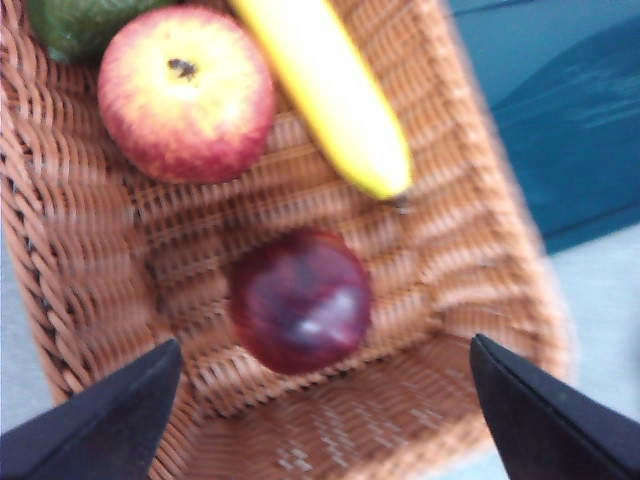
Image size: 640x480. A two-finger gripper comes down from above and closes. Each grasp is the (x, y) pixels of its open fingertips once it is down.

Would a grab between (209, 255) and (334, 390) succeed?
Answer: Yes

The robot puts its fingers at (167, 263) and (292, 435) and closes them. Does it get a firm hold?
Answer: No

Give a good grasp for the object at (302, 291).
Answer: [[288, 211], [305, 396]]

